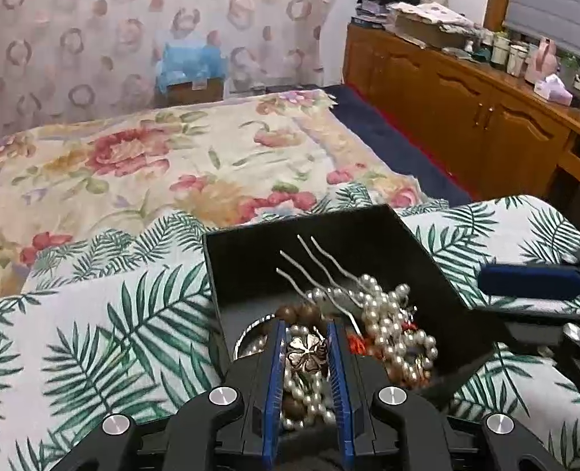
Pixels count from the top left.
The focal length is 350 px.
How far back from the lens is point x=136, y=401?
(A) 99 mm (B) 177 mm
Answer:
(B)
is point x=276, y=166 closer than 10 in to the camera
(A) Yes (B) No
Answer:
(B)
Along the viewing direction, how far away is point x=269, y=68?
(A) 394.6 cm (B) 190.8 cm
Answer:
(B)
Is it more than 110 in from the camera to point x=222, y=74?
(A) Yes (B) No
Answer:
(B)
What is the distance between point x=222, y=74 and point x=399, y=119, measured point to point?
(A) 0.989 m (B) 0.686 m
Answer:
(A)
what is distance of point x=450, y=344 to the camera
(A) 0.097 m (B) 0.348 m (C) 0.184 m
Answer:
(C)
